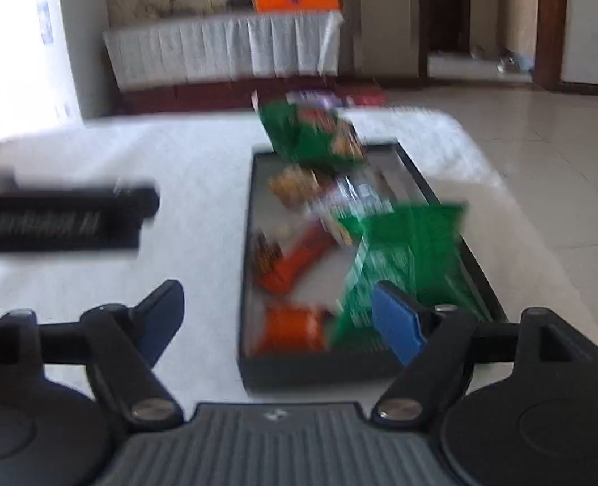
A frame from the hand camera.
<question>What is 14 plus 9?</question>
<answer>14 plus 9 is 23.</answer>
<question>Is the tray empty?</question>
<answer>No, there are several colourful packets and other items in it.</answer>
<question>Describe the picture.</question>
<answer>A black gripper with blue pads is in front of a dark-edged tray of colourful packets on a white-covered surface in a room with a tiled floor.</answer>
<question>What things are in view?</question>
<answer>Gripper, tray, green packets, orange-red items, white cloth, tiled floor, doorway.</answer>
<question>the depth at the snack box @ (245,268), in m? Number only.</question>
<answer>0.315</answer>
